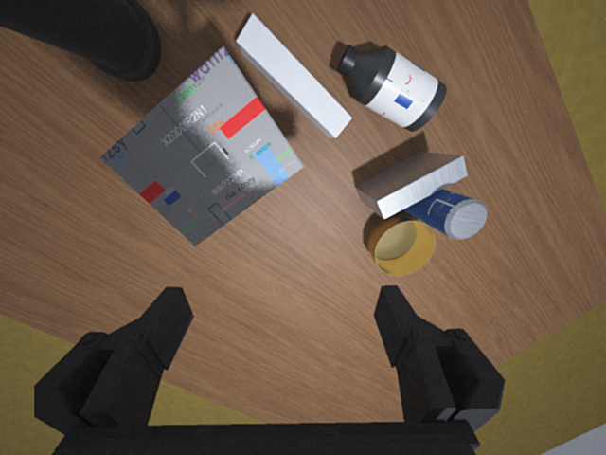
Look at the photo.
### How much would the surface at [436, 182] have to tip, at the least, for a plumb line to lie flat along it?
90°.

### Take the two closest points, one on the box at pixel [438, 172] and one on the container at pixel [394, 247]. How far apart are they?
0.042 metres.

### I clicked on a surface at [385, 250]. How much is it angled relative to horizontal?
0°.

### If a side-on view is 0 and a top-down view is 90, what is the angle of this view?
67°.

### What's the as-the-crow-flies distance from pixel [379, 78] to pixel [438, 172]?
0.137 metres.

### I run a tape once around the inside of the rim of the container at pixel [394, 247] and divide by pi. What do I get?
0.104 metres.

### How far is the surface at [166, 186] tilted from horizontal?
0°.

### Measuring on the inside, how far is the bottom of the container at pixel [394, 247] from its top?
0.045 metres.

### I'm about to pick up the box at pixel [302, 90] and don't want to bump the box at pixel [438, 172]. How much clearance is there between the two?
0.091 metres.

